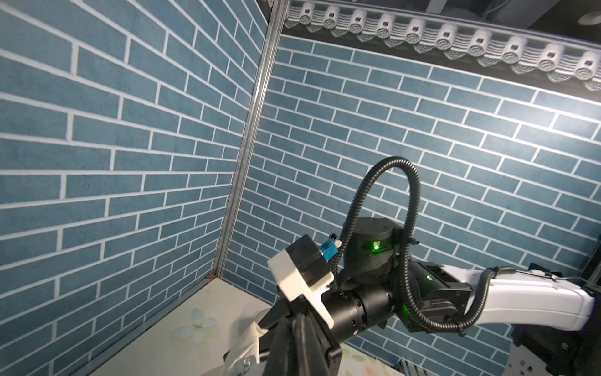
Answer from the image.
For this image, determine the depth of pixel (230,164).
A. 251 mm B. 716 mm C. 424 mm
B

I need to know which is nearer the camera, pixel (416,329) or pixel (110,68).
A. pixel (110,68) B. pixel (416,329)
B

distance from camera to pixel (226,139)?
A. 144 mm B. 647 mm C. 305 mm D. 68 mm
B

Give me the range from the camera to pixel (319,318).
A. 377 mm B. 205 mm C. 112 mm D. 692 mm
B

